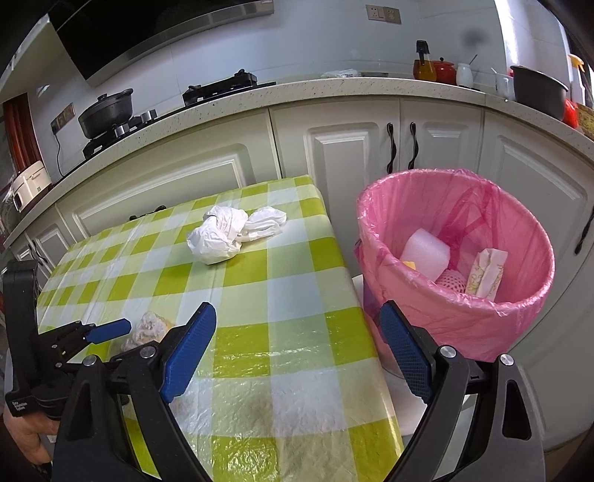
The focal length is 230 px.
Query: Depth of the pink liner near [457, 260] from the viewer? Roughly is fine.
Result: 32 cm
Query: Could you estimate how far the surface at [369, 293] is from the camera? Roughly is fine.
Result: 22 cm
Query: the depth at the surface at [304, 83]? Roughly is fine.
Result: 35 cm
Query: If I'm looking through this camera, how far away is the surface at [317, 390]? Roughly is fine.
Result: 16 cm
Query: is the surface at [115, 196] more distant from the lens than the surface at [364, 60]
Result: No
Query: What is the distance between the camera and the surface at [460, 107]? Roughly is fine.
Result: 41 cm
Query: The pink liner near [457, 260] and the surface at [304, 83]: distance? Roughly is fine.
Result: 42 cm
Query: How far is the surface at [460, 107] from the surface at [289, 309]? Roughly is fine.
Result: 64 cm
